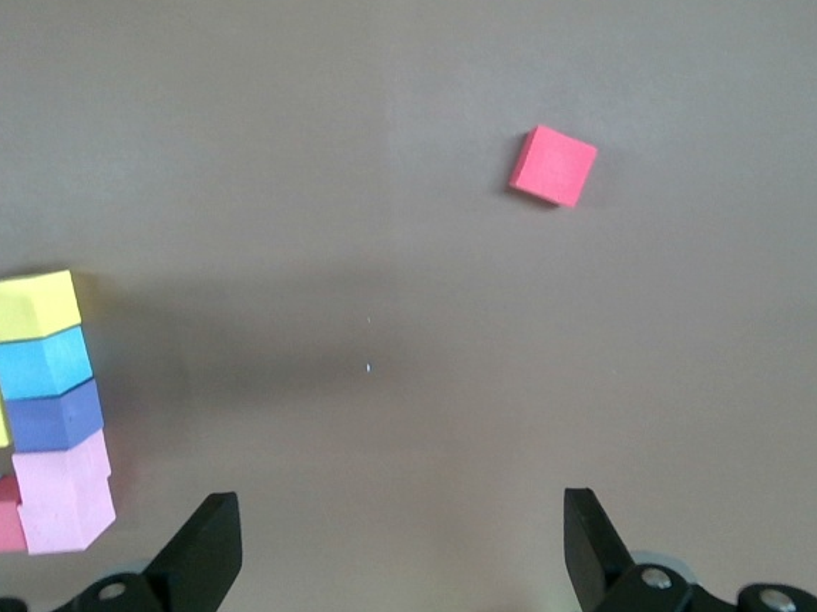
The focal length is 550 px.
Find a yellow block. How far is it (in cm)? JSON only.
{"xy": [26, 308], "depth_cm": 55.3}
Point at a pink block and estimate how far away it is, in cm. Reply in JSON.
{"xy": [554, 165], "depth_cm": 51.9}
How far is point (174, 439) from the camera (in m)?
0.643
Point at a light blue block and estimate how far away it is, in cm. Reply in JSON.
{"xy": [44, 367], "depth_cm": 56.3}
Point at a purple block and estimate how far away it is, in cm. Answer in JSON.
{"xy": [47, 424], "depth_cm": 57.4}
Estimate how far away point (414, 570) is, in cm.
67.3
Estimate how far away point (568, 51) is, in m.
0.552
